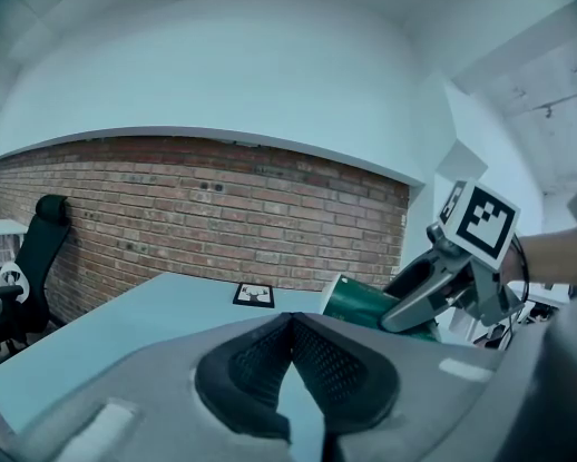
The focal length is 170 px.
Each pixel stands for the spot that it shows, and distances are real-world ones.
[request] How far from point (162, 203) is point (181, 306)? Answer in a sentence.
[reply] Taking depth into account, point (181, 306) and point (162, 203) are 526 millimetres apart.
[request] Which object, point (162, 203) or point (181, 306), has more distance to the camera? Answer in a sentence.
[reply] Depth comparison of point (162, 203) and point (181, 306): the farther is point (162, 203).
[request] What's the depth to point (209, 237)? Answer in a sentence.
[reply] The camera is separated from point (209, 237) by 750 millimetres.
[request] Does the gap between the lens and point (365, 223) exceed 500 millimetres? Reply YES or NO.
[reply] YES
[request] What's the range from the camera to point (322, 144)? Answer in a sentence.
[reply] In this image, the depth of point (322, 144) is roughly 666 millimetres.
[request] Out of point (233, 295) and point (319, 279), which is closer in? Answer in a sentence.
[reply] Of point (319, 279) and point (233, 295), the one nearer the lens is point (233, 295).
